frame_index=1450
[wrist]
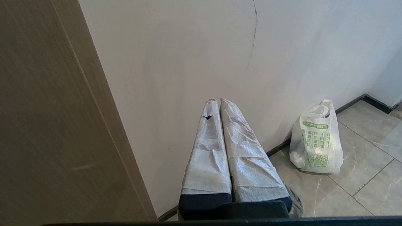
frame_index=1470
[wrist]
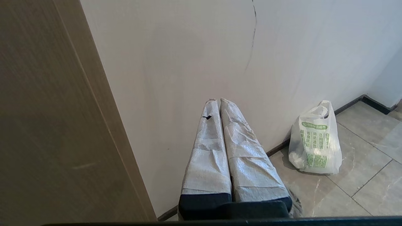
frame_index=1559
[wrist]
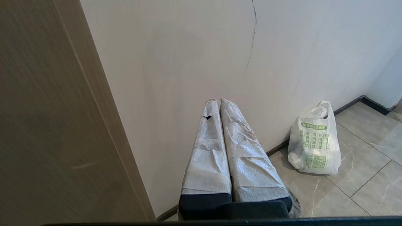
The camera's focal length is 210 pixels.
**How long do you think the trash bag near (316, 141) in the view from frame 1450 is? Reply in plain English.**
Judging from the image, the trash bag near (316, 141) in the view from frame 1450 is about 0.33 meters long.

